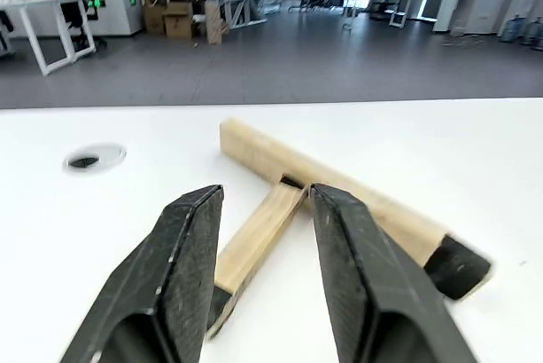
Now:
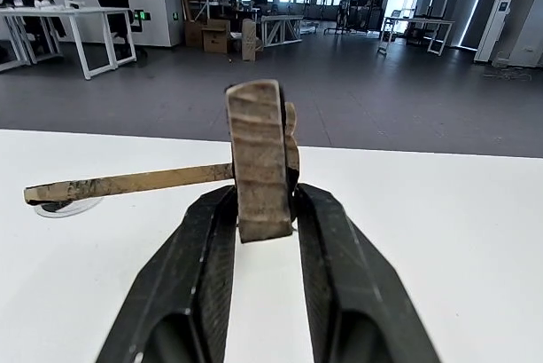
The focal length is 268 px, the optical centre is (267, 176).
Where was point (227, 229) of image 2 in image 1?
on the gripper
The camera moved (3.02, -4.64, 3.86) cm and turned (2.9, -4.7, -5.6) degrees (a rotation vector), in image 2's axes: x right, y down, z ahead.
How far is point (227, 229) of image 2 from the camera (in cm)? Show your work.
In image 1: it moves with the camera, so can't triangulate
Depth by eye ≈ 8.1 cm
